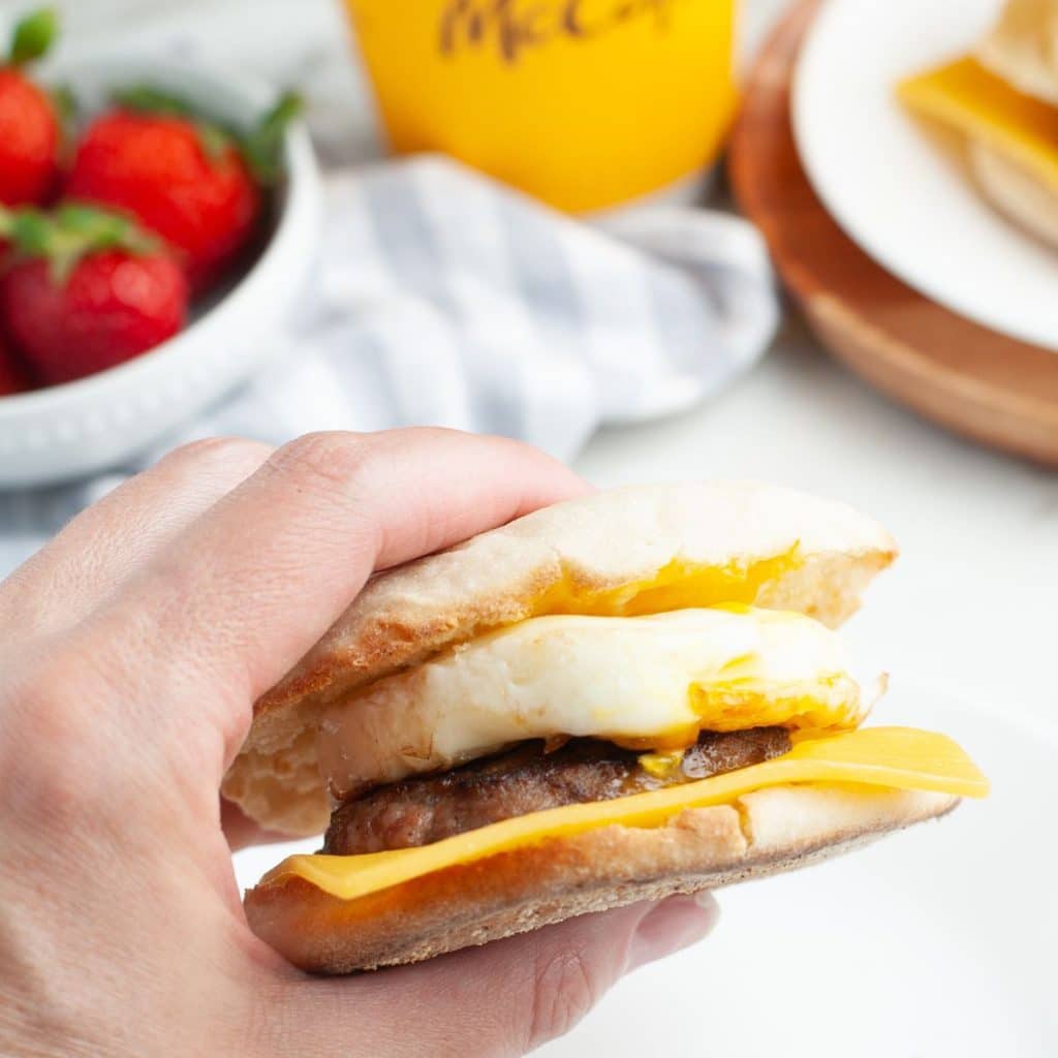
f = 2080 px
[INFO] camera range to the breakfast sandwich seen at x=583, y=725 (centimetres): 28
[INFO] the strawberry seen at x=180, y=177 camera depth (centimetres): 45
